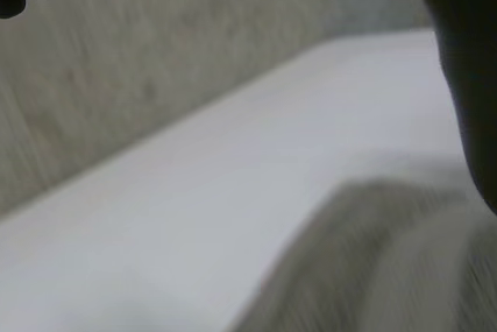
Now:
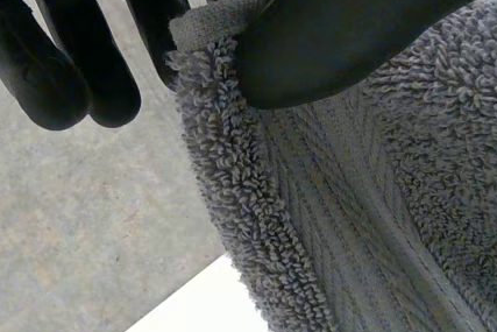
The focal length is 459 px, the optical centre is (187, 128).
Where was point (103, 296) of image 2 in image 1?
out of view
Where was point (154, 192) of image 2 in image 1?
out of view
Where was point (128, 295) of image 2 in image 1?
out of view
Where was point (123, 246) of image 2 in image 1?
out of view
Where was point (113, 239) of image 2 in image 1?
out of view
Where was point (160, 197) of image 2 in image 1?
out of view
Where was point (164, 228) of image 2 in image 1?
out of view
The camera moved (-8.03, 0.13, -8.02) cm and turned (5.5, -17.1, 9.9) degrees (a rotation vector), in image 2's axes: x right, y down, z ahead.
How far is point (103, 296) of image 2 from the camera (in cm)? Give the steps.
Match in image 1: out of view, so can't triangulate
Depth by eye ~ 71.8 cm
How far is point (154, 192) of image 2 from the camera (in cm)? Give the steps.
Match in image 1: out of view, so can't triangulate
Depth by eye ~ 75.3 cm
